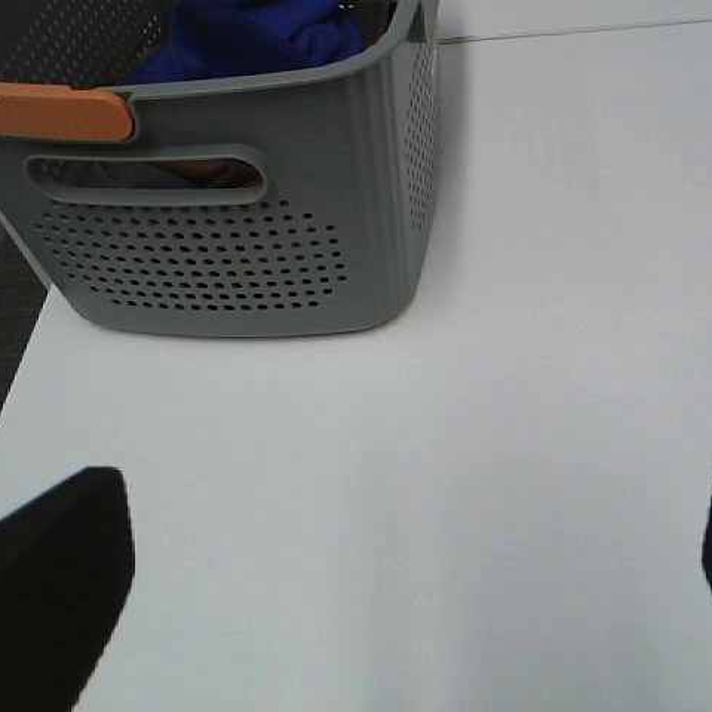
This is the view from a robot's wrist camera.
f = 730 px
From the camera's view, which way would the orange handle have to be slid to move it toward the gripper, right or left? right
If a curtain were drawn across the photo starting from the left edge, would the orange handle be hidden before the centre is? yes
